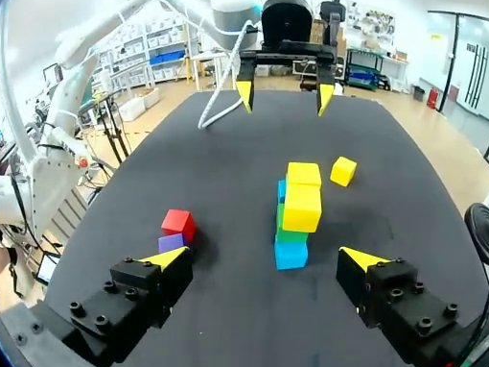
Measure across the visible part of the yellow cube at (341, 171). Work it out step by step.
Physical span ≈ 4.1 cm
Opposite edges: (336, 183), (348, 160)
Span in pixels = √((348 − 336)² + (183 − 160)²) = 26 px
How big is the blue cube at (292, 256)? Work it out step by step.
Physical span ≈ 3.2 cm
Opposite edges: (275, 256), (307, 256)
Span in pixels = 307 − 275 = 32 px
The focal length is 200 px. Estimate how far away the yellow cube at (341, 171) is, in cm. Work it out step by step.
Depth = focal length × physical span / span in pixels = 200 × 4.1 / 26 = 31.5 cm
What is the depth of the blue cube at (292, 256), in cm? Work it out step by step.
Depth = focal length × physical span / span in pixels = 200 × 3.2 / 32 = 20.0 cm
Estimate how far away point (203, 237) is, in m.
0.24
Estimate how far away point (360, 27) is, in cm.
307.3
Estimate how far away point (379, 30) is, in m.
3.03
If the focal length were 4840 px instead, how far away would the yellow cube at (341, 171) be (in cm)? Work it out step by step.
Depth = focal length × physical span / span in pixels = 4840 × 4.1 / 26 = 763.2 cm
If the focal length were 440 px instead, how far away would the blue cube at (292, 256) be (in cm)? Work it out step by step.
Depth = focal length × physical span / span in pixels = 440 × 3.2 / 32 = 44.0 cm
